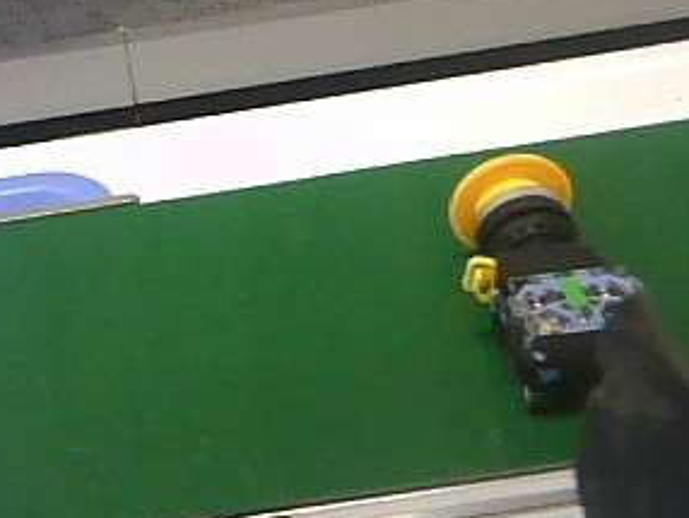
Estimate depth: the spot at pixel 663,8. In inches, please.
That's 25.2 inches.
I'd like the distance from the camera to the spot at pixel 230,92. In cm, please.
About 62.0 centimetres from the camera.
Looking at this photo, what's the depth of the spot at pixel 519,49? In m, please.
It's about 0.639 metres away.
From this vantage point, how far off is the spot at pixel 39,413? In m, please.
0.351 metres or so.
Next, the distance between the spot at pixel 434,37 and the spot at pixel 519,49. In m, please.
Around 0.049 metres, point to point.
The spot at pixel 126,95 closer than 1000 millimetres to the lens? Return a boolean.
True
